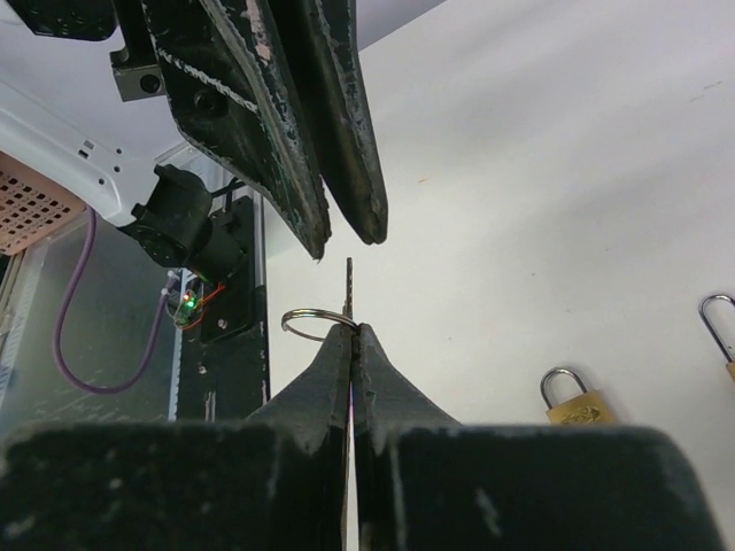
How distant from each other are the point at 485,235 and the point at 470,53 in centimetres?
26.0

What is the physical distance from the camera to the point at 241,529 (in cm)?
3.0

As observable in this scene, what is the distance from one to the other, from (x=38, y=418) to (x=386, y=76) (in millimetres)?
638

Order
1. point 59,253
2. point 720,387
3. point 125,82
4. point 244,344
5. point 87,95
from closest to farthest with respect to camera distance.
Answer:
point 125,82, point 720,387, point 244,344, point 87,95, point 59,253

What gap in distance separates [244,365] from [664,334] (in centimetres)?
37.7

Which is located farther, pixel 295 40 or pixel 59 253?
pixel 59 253

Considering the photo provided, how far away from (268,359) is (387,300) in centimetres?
14.0

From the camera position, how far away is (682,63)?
441 mm

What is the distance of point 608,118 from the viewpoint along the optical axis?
1.479 ft

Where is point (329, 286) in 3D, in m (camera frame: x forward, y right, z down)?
(0.513, -0.040, 0.011)

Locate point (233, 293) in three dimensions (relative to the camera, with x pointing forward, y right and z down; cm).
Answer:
(56.5, -15.3, 2.0)

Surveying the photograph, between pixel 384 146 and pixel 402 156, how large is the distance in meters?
0.034

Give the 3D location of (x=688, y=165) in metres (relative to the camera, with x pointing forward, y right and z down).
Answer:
(0.395, 0.253, -0.087)

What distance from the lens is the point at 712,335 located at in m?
0.329

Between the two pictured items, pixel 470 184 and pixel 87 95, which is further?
pixel 87 95

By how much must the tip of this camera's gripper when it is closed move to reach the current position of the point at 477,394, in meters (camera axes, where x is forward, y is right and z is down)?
(0.238, 0.090, 0.075)

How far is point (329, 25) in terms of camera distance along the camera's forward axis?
0.111m

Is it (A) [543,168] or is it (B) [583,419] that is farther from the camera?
(A) [543,168]

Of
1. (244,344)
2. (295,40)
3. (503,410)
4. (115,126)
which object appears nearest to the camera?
(295,40)

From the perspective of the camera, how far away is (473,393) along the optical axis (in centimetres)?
38.9

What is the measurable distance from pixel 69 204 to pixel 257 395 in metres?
0.589

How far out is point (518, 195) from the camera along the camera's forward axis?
17.96 inches

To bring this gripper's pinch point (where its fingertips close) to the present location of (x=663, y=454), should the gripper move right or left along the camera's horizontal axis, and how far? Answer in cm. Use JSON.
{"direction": "right", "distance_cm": 2.5}

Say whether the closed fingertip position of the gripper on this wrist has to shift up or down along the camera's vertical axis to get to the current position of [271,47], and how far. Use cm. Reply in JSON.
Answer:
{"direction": "up", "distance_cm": 6.7}

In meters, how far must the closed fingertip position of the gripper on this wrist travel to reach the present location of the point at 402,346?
0.295

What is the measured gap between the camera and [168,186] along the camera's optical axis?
1.593 feet

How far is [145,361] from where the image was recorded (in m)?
0.574
